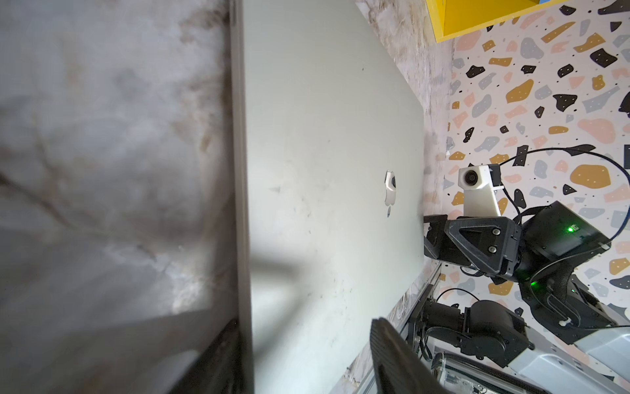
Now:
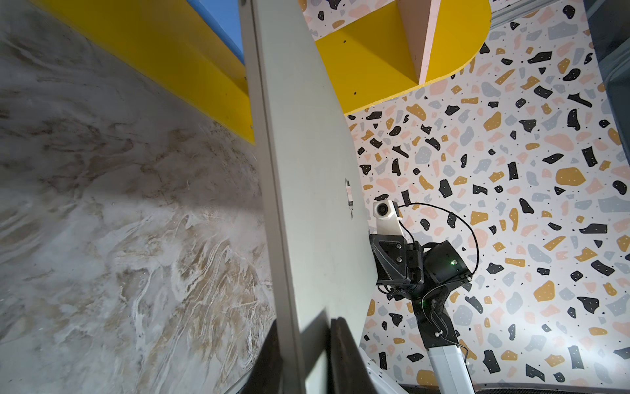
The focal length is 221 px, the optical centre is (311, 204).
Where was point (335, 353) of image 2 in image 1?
on the gripper
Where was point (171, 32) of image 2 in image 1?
out of view
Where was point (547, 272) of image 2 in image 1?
out of view
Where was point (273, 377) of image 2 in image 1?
on the gripper
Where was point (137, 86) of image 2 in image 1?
out of view
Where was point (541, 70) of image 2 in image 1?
out of view
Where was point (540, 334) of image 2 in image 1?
out of view
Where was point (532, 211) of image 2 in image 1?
out of view
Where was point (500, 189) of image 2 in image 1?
out of view
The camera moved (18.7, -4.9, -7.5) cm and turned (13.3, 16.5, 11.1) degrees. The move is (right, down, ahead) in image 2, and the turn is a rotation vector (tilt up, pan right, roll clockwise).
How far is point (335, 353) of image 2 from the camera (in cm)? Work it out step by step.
Same point in image 1: it moves with the camera, so can't triangulate
Estimated depth ≈ 7.5 cm
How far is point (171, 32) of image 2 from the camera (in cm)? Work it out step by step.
Same point in image 1: out of view, so can't triangulate
Estimated depth ≈ 36.0 cm
